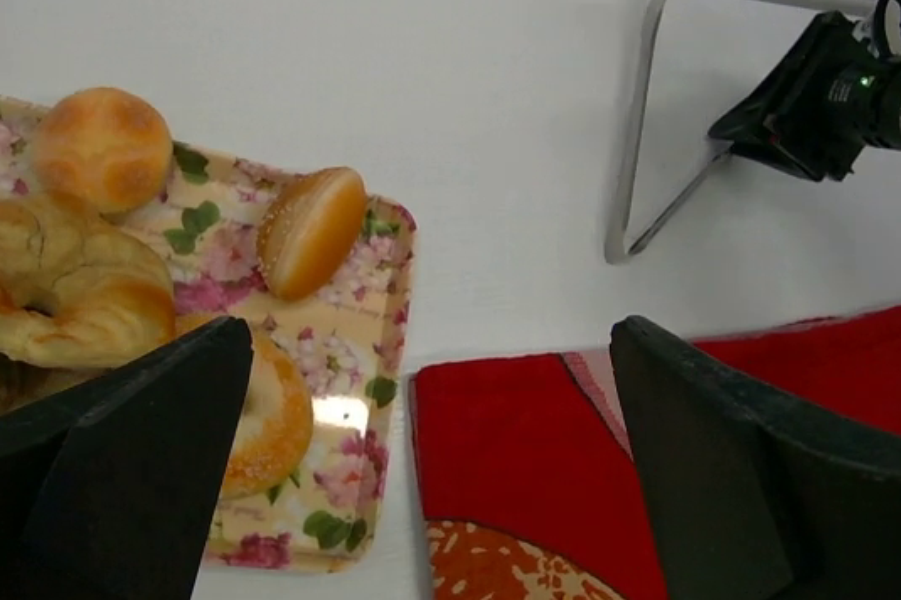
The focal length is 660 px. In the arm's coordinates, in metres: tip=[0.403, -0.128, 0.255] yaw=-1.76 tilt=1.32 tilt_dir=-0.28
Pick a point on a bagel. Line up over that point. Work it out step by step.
Bagel: at (34, 280)
Going straight down, the gripper lands at: (299, 443)
Gap right in the picture ≈ -0.122 m
Gap up in the picture ≈ 0.055 m
Picture right, in the arm's axes = (cos(yaw), sin(yaw)) = (cos(-1.76), sin(-1.76)) = (-0.188, -0.982)
Picture up, in the arm's axes = (-sin(yaw), cos(yaw)) = (0.982, -0.188)
Move = gap right × picture right + gap up × picture up = -0.122 × (-0.188, -0.982) + 0.055 × (0.982, -0.188) = (0.077, 0.109) m
Goal = tip + move = (0.403, -0.128) + (0.077, 0.109) = (0.480, -0.019) m
Distance to move = √(0.077² + 0.109²) = 0.133 m
Already lined up (within 0.02 m)? 0.133 ≥ 0.02, so no
